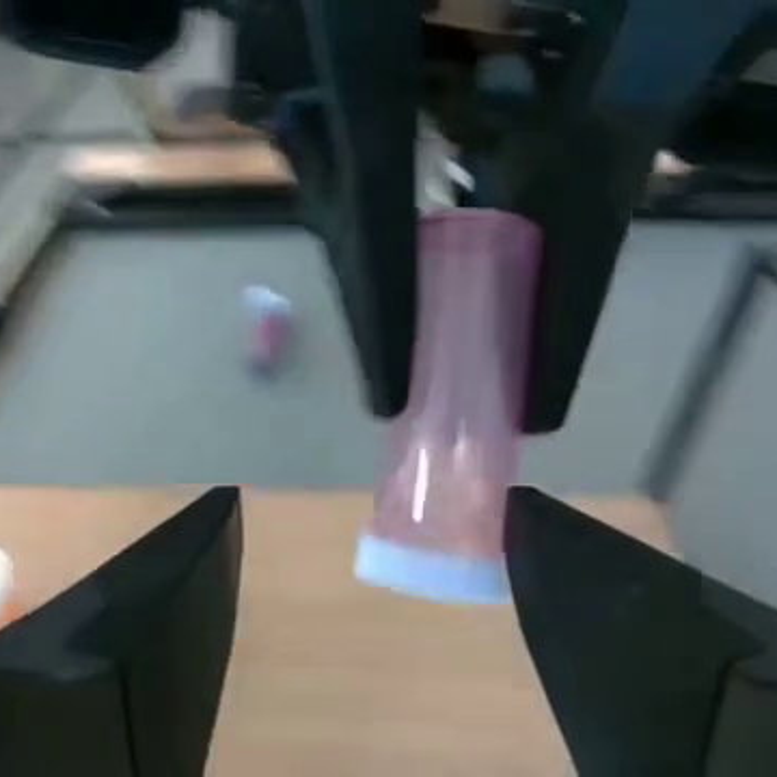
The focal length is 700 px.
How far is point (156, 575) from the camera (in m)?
0.075
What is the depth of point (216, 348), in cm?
48.9
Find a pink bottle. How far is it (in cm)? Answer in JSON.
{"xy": [430, 553], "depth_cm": 10.7}
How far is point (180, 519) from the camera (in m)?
0.092
